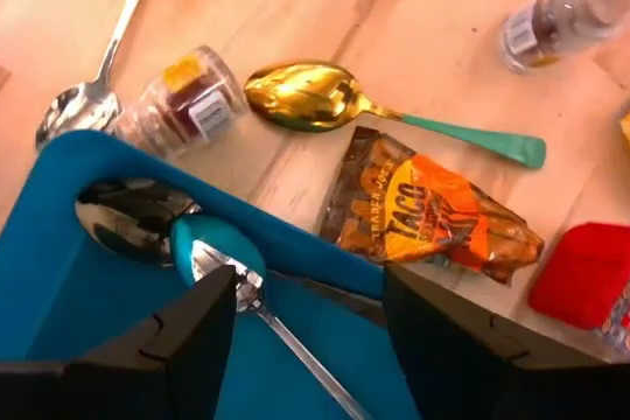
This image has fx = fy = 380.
With the camera looking straight north, which compass direction, west or east, leads from the steel spoon at (198, 229) toward the teal handle at (523, 147)?
East.
Printing this photo line by line beginning at the top, would the steel spoon at (198, 229) start printing earlier than the teal handle at (523, 147)?
No.
If the picture were mirrored top-to-bottom, would the teal handle at (523, 147) then sit nearer the top edge than the steel spoon at (198, 229)?
No.
Would moving the gripper right in the camera's view bring it closer to the teal handle at (523, 147)?
Yes.
Which half of the picture (right or left) would you mask so that the steel spoon at (198, 229) stays visible?
Right.
